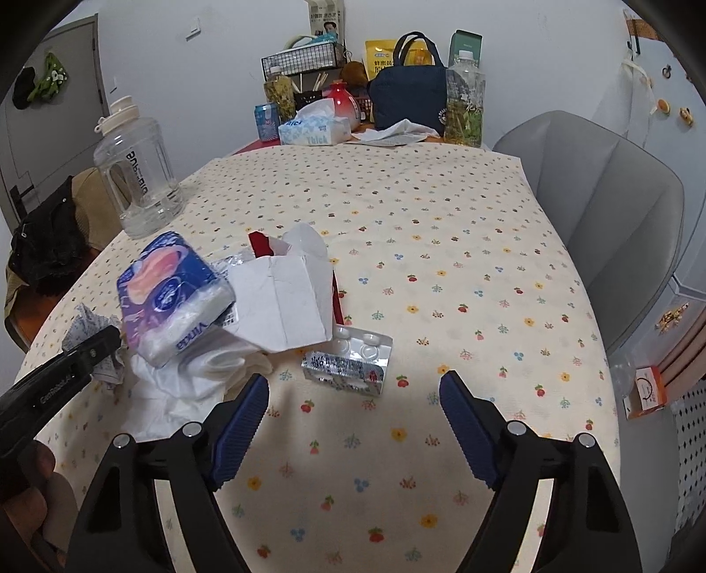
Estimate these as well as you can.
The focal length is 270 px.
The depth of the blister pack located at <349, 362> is 13 cm.
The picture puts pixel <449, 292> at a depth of 20 cm.
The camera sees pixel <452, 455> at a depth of 12 cm.
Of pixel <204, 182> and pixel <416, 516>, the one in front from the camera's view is pixel <416, 516>.
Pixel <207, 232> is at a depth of 29 cm.
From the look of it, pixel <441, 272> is 21 cm from the camera.
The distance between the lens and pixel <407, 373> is 15 cm.
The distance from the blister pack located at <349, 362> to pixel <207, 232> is 26 cm.
